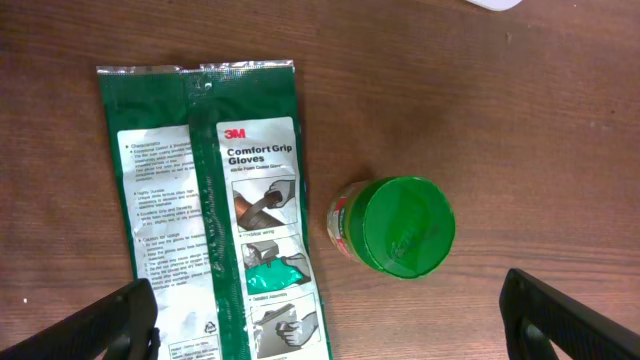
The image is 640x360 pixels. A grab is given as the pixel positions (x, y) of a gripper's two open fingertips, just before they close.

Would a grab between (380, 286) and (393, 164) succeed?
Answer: Yes

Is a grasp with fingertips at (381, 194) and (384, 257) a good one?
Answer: No

